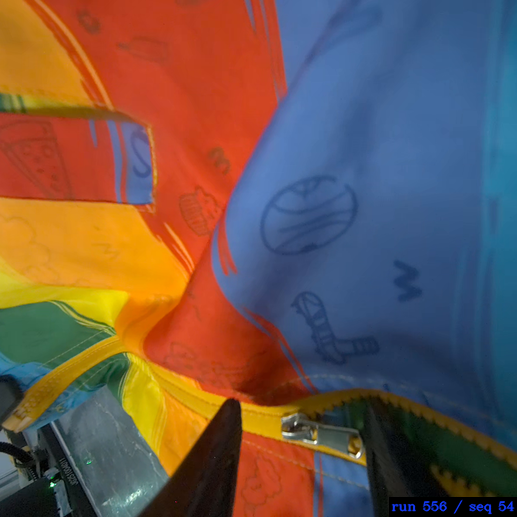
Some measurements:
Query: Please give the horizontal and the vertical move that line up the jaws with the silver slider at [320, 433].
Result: The move is 0.7 centimetres to the right and 0.5 centimetres down.
